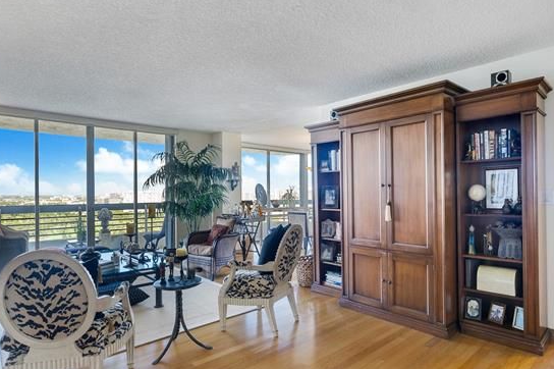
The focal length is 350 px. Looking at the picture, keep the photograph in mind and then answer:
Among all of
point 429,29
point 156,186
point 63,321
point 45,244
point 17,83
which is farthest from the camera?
point 156,186

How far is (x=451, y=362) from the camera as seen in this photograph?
268 centimetres

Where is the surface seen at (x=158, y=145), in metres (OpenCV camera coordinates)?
(-2.38, -0.78, 6.96)

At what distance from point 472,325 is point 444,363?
741 mm

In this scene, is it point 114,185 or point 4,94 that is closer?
point 4,94

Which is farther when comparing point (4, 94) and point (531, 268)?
point (4, 94)

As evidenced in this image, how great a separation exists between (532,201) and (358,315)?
194 cm

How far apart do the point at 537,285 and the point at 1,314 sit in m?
3.88

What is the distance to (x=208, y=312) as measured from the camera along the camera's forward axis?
375 centimetres

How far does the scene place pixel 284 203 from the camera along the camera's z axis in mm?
9574

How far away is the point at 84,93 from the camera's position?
445 cm

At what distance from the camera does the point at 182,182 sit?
6.36 m

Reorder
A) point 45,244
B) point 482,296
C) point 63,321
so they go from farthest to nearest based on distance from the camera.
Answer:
point 45,244 → point 482,296 → point 63,321

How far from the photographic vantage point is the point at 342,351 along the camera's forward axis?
286 centimetres

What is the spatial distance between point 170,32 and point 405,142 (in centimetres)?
235

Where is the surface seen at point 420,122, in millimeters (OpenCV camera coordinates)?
(1363, -585, 3326)

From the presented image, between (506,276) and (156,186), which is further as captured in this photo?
(156,186)

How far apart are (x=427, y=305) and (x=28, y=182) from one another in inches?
229

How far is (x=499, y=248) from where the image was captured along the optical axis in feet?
10.5

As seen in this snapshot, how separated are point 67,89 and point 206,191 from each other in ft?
9.44

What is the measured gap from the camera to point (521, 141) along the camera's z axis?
9.78 feet

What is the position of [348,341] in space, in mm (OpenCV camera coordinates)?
(633, 1397, 3032)

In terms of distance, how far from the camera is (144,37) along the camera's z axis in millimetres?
2870
